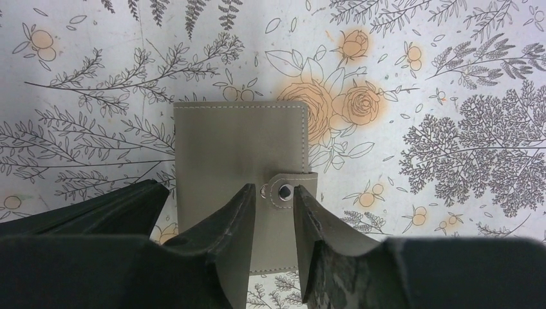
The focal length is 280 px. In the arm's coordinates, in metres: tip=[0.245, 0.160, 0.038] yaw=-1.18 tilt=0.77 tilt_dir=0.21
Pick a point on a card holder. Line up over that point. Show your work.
Card holder: at (225, 148)
Where the gripper would land: (270, 186)
Error right in the image ~ -0.025 m
Error up in the image ~ 0.023 m
Image right, in the arm's axes = (cos(yaw), sin(yaw)) = (cos(-1.18), sin(-1.18)) = (0.381, -0.925)
Image up, in the arm's axes = (-sin(yaw), cos(yaw)) = (0.925, 0.381)
Move = error right * image right + error up * image up = -0.025 * (0.381, -0.925) + 0.023 * (0.925, 0.381) = (0.012, 0.032) m
New position = tip + move = (0.245, 0.160) + (0.012, 0.032) = (0.257, 0.192) m
Length of the move = sqrt(0.012**2 + 0.032**2) = 0.034 m
Lined up to begin with (within 0.02 m)? 0.034 >= 0.02, so no
